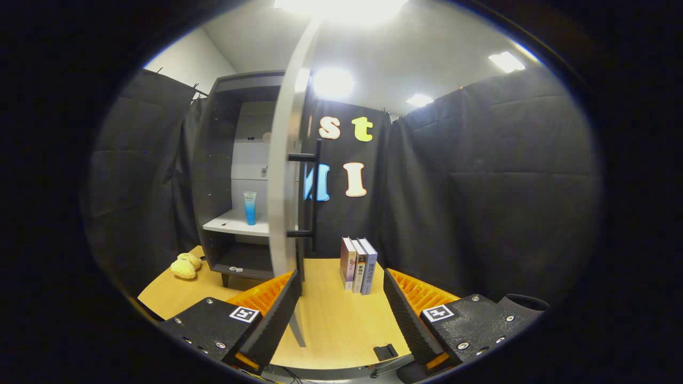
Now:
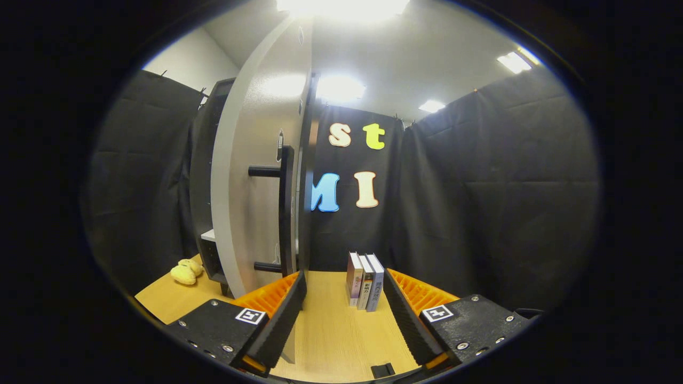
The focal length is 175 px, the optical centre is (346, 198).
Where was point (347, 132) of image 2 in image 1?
[336, 125]
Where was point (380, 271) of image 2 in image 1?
[372, 252]
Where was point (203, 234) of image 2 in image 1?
[204, 225]
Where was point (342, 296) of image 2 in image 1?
[338, 281]
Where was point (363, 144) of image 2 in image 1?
[352, 137]
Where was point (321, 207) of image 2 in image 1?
[312, 197]
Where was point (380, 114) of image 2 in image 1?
[369, 108]
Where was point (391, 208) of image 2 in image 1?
[379, 197]
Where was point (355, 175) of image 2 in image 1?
[344, 165]
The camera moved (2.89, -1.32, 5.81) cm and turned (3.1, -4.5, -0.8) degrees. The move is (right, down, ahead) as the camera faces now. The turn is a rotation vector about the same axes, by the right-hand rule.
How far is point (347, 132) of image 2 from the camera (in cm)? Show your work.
Same point in image 1: (336, 125)
Lens distortion: too large to triangulate
Depth by eye ≈ 128.1 cm
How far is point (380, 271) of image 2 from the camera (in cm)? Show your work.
Same point in image 1: (372, 252)
Lens distortion: too large to triangulate
Depth by eye ≈ 52.8 cm
